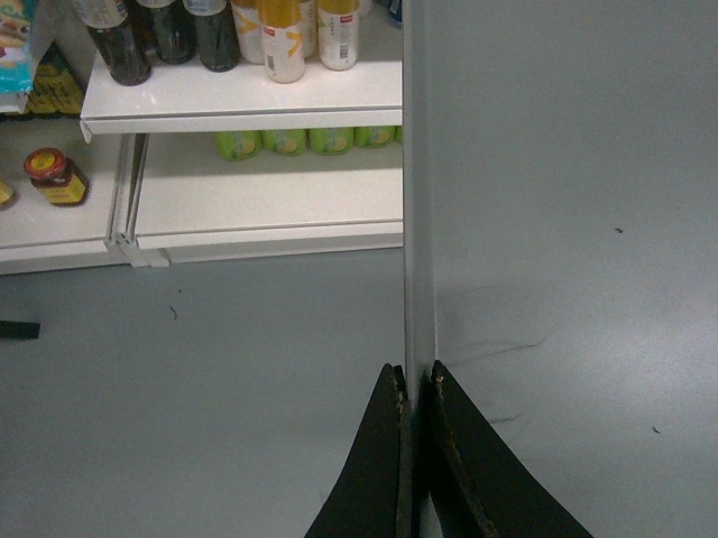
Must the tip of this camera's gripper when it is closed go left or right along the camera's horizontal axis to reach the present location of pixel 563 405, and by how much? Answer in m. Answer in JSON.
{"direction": "right", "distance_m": 0.034}

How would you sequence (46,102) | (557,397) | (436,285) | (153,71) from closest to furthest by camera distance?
1. (557,397)
2. (436,285)
3. (153,71)
4. (46,102)

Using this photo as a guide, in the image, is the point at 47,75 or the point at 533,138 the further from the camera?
the point at 47,75

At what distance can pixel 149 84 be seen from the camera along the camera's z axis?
729 mm

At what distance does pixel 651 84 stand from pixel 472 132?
0.187 ft

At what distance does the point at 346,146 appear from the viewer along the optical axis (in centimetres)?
97.3

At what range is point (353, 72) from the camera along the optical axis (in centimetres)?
76.5

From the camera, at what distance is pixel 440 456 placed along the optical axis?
8.1 centimetres

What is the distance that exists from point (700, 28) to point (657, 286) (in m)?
0.10

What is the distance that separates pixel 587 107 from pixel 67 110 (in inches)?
43.78

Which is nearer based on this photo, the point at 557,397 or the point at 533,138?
the point at 557,397

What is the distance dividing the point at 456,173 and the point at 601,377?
2.47 inches

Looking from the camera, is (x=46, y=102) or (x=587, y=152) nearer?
(x=587, y=152)

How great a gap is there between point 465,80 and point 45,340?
1.11 m

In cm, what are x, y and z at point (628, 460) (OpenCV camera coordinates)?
(5.8, 4.0, 10.1)

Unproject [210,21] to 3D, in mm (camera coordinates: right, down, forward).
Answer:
(-238, -387, 677)

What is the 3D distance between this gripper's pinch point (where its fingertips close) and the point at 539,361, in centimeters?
2.9

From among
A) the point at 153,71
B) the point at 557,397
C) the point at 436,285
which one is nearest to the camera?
the point at 557,397

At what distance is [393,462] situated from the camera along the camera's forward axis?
7.0 centimetres

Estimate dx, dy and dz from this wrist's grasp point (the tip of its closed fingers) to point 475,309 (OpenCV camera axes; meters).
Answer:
(0.017, -0.015, 0.012)

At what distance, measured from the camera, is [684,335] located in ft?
0.38

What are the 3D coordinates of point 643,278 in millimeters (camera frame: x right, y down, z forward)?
(69, 0, 114)

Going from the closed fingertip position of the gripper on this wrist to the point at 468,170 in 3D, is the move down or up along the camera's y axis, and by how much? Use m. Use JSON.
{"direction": "up", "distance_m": 0.052}

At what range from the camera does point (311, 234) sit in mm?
926

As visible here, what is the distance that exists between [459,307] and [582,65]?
85 millimetres

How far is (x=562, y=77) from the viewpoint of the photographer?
0.434 feet

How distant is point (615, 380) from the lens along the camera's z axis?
10.1 centimetres
